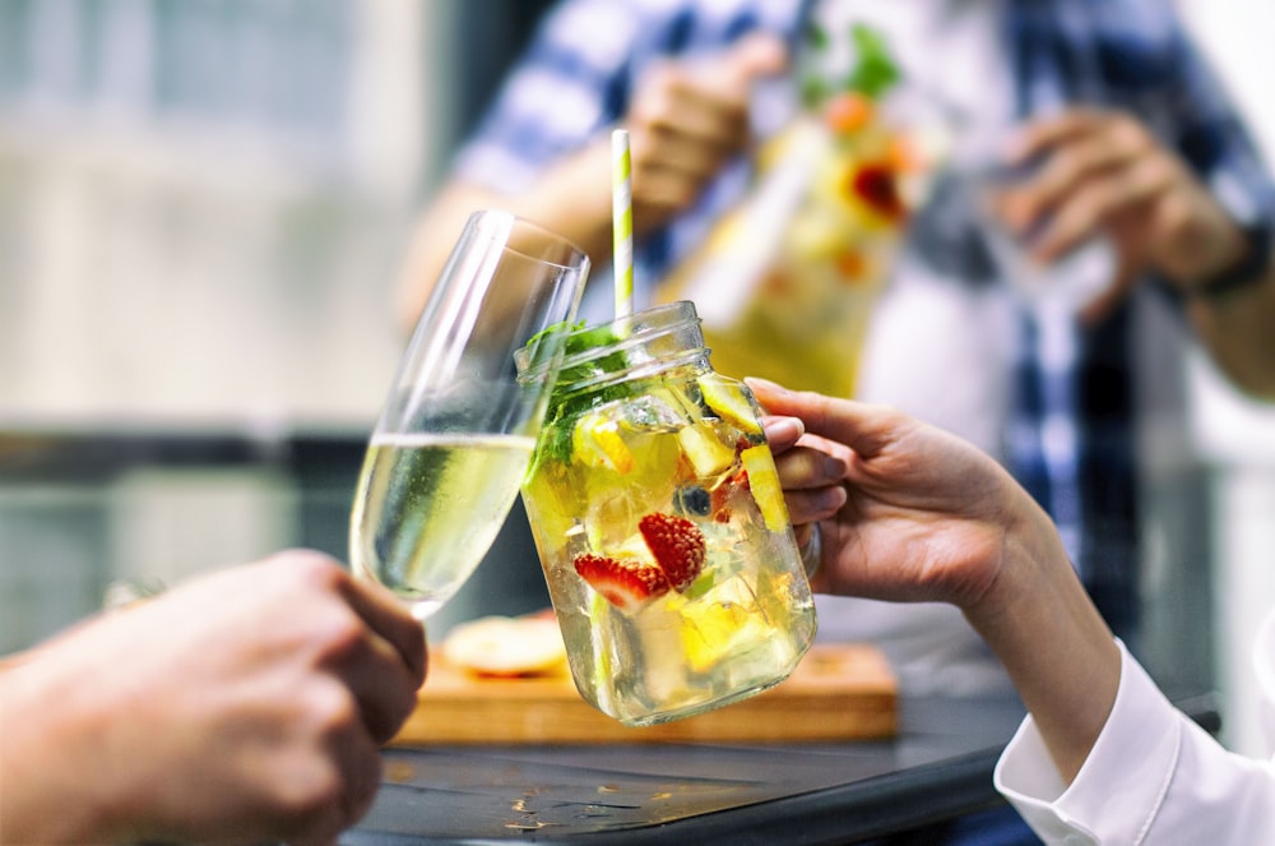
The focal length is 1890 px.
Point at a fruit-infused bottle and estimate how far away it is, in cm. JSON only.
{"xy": [663, 523], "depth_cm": 59.9}
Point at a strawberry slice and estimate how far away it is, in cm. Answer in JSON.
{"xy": [622, 579], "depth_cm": 59.5}
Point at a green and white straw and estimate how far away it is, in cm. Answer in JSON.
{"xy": [622, 221], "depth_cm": 64.4}
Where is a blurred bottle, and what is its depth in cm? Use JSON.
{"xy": [815, 226], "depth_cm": 99.1}
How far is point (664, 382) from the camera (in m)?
0.624
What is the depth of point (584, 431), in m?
0.613
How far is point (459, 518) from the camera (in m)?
0.557
